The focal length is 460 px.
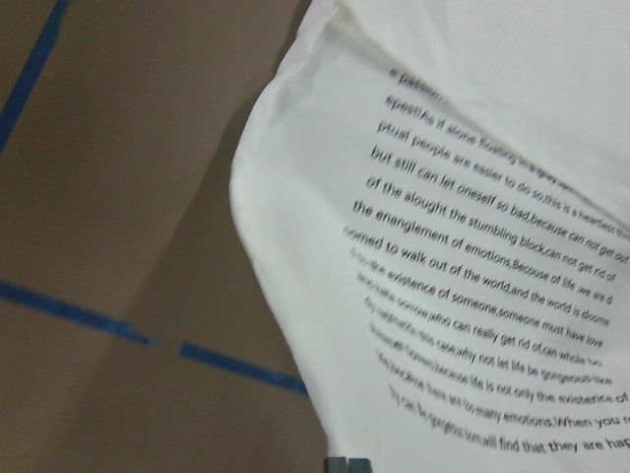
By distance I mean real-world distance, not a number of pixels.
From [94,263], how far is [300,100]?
0.615 ft

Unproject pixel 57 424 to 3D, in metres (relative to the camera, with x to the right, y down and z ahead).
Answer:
(-0.173, 0.124, 0.306)

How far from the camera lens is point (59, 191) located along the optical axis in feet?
0.998

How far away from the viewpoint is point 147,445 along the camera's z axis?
323 millimetres

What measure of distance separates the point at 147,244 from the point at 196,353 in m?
0.085

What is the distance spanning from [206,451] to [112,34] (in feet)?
0.985

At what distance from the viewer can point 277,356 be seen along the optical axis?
0.343 m

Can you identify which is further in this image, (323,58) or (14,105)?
(323,58)

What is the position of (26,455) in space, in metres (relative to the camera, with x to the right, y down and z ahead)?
(-0.191, 0.143, 0.299)

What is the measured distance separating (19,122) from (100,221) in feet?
0.260

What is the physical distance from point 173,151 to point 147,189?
0.108ft

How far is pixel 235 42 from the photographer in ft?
1.098

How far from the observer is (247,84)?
0.337 m

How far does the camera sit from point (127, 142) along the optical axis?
0.316 meters

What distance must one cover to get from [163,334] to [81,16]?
8.75 inches

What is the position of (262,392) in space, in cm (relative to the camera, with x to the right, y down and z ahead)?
(-4.0, 11.5, 34.3)

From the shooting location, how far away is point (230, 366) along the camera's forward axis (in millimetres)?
337

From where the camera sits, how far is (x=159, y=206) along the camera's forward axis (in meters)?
0.324

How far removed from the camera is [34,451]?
11.85 inches

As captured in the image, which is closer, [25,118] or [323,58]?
[25,118]

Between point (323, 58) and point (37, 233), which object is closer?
point (37, 233)
